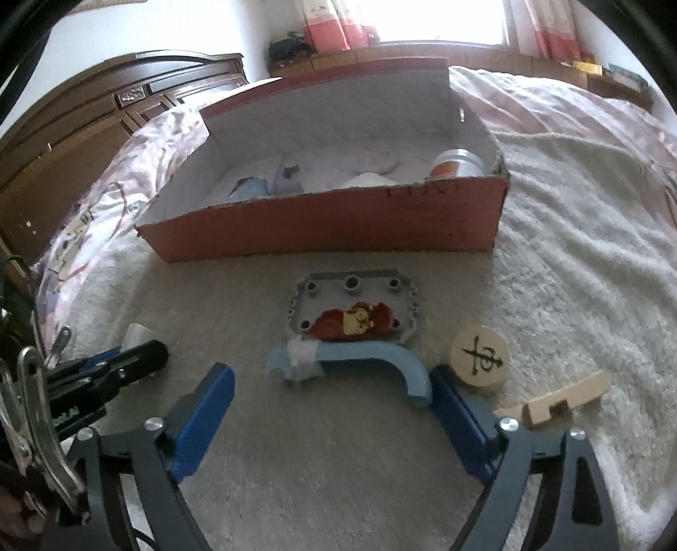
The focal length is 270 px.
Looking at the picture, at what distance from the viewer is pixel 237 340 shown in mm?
150

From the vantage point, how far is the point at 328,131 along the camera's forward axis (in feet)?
0.87

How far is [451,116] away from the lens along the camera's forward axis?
0.721 feet

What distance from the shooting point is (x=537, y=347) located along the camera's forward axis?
10.6cm

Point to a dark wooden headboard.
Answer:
(98, 111)

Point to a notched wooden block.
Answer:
(557, 400)

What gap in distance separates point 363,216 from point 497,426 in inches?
4.65

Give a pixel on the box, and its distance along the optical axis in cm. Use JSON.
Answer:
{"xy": [323, 216], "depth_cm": 14.8}

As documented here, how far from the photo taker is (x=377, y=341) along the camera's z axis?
11.6 cm

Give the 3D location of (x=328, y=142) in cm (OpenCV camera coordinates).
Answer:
(-1.0, -14.8, 27.7)

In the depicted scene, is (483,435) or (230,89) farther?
(230,89)

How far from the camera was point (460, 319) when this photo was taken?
0.13 m

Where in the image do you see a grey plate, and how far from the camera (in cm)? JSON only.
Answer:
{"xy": [353, 295], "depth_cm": 14.5}

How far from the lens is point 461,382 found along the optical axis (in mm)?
99

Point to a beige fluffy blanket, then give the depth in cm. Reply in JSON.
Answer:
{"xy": [341, 468], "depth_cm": 9.6}

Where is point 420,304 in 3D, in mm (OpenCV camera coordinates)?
(44, 15, 138)

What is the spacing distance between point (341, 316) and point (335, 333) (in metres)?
0.01

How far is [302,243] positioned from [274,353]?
0.08m

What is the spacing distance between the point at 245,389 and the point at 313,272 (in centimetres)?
7.6

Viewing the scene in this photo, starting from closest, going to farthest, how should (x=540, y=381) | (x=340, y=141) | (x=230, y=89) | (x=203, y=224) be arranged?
(x=540, y=381) < (x=203, y=224) < (x=340, y=141) < (x=230, y=89)

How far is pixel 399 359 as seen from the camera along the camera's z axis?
107mm

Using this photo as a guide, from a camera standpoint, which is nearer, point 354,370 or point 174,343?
point 354,370

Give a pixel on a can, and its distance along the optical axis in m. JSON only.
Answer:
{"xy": [456, 162], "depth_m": 0.140}
